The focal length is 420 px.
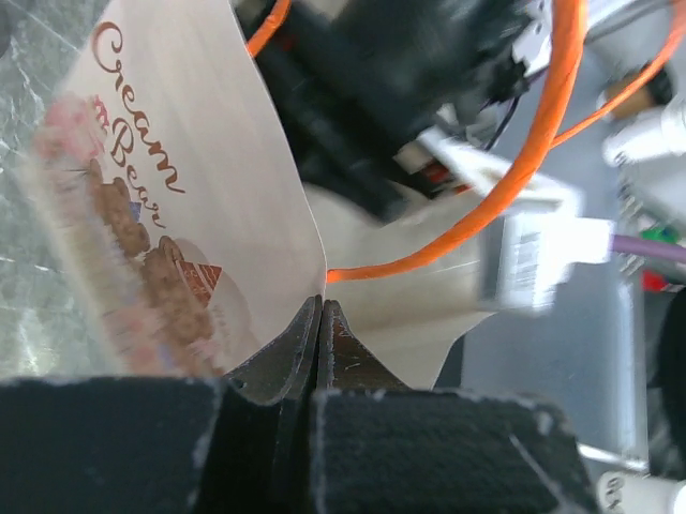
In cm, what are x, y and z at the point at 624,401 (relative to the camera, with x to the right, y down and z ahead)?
(49.5, 24.8, 72.6)

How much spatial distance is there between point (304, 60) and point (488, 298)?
11.0cm

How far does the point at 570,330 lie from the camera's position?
0.675m

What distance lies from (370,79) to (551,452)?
0.138 meters

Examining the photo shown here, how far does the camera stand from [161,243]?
178 millimetres

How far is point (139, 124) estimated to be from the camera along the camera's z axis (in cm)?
16.2

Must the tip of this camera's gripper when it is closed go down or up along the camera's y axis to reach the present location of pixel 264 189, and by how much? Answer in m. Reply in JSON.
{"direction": "up", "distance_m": 0.042}

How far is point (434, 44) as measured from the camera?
144 millimetres

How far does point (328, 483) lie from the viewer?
29 millimetres

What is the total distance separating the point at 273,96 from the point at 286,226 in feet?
0.151

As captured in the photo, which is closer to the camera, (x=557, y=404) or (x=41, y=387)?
(x=41, y=387)

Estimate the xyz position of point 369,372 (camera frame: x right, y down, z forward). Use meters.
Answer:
(0.006, 0.022, 0.084)

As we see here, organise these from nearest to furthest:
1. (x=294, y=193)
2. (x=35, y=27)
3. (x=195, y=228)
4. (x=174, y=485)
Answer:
(x=174, y=485)
(x=294, y=193)
(x=195, y=228)
(x=35, y=27)

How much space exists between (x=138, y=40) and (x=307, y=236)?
0.094m

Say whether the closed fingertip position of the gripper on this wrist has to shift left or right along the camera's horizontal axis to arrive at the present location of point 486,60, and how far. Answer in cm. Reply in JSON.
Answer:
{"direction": "right", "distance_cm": 6.2}

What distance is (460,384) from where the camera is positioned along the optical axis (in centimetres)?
53.8

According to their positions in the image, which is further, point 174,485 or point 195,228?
point 195,228

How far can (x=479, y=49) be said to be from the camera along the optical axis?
152 millimetres

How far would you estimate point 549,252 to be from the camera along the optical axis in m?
0.145

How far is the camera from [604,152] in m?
0.817

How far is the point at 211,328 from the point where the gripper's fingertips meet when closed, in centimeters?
5.7

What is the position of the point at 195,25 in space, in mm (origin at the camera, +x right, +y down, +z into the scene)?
(-49, -78, 139)

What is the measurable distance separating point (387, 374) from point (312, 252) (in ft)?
0.219

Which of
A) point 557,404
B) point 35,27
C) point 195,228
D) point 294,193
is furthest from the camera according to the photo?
point 557,404

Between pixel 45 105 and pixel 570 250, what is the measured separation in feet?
1.360

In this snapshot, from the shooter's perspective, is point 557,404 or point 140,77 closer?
point 140,77

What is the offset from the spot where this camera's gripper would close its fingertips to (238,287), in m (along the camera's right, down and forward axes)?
(-0.035, -0.007, 0.015)
